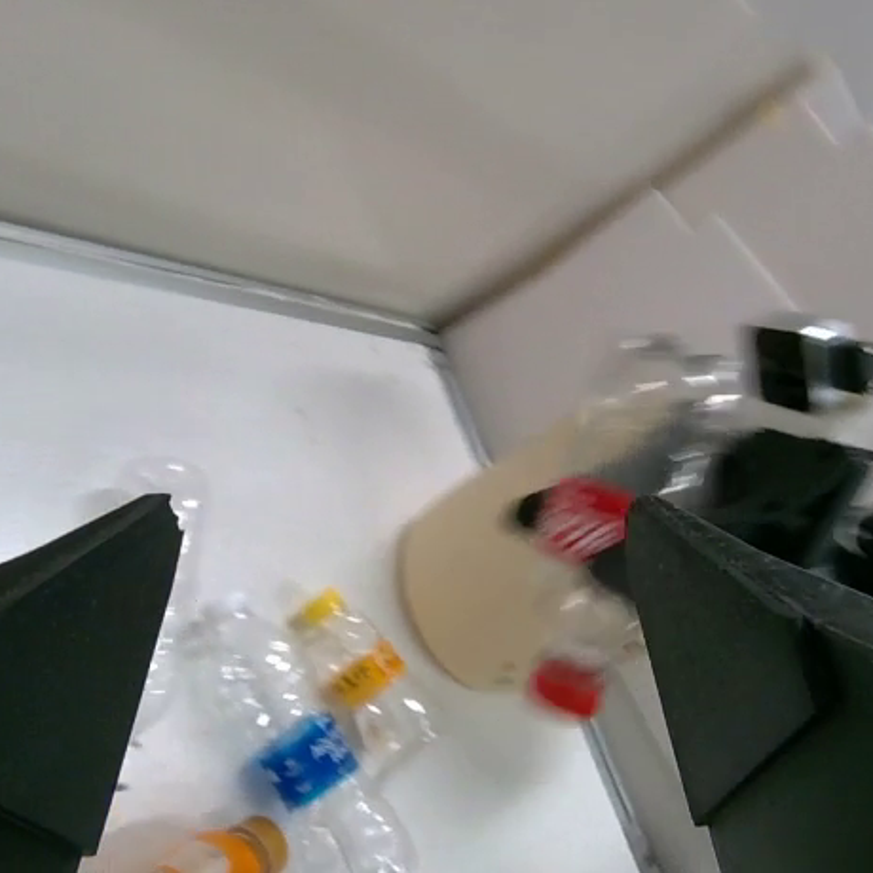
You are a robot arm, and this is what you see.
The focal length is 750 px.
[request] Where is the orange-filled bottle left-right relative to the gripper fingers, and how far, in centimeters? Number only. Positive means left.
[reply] +10.0
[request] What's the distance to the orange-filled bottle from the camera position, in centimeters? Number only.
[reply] 44.3
